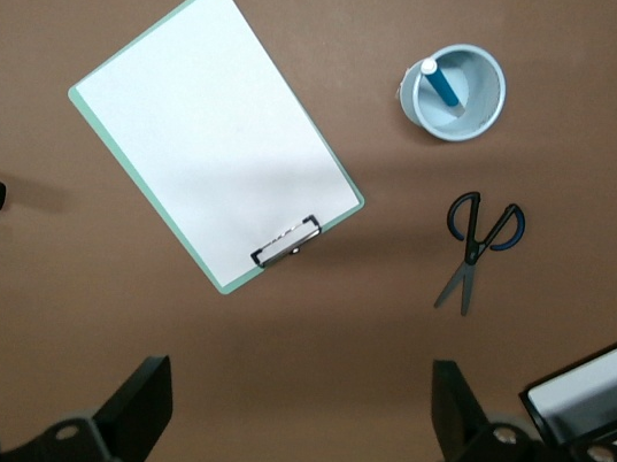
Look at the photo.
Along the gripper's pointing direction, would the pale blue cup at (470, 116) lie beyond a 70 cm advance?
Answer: nope
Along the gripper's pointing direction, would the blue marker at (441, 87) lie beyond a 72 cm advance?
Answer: nope
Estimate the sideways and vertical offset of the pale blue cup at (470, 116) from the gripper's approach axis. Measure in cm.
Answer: right by 16.5 cm, up by 12.3 cm
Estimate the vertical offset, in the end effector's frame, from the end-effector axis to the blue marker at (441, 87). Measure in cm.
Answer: up by 14.8 cm
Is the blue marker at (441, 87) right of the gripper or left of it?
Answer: right
